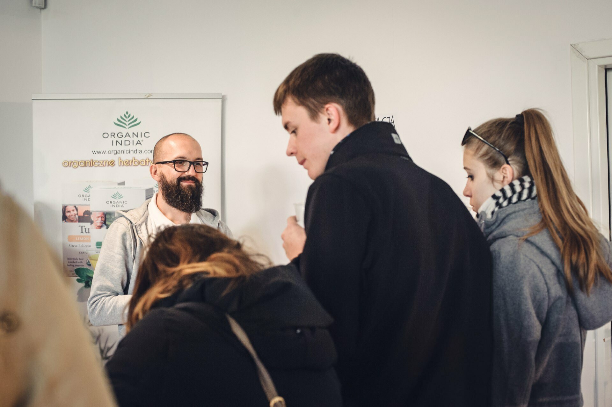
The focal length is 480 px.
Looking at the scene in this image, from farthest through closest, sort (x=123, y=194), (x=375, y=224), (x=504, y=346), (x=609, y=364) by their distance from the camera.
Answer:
1. (x=123, y=194)
2. (x=609, y=364)
3. (x=504, y=346)
4. (x=375, y=224)

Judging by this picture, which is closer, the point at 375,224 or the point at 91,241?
the point at 375,224

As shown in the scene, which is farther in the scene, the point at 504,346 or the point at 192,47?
the point at 192,47

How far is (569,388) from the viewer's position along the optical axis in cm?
137

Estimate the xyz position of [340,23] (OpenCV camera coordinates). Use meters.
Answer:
(0.20, -1.06, 2.86)

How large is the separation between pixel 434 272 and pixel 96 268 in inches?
61.4

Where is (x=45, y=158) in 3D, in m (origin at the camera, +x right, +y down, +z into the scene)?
(-1.61, -0.28, 2.99)

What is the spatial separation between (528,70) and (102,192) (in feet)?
8.14

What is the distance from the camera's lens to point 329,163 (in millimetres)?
1166

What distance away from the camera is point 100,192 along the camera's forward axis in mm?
2936

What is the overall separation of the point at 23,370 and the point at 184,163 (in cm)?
213

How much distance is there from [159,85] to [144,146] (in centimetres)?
46

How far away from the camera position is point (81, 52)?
3.21 meters

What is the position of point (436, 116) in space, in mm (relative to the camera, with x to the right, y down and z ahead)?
(713, -476, 2652)

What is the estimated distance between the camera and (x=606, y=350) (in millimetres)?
2387

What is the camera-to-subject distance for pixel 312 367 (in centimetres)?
84

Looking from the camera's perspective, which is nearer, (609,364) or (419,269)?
(419,269)

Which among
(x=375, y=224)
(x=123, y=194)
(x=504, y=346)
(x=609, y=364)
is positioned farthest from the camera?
(x=123, y=194)

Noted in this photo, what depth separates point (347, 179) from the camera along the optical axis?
1.00 metres

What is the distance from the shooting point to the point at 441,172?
2652 millimetres

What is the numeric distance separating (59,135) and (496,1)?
263cm

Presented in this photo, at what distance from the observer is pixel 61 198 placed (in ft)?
9.75

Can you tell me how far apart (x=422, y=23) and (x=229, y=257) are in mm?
2225
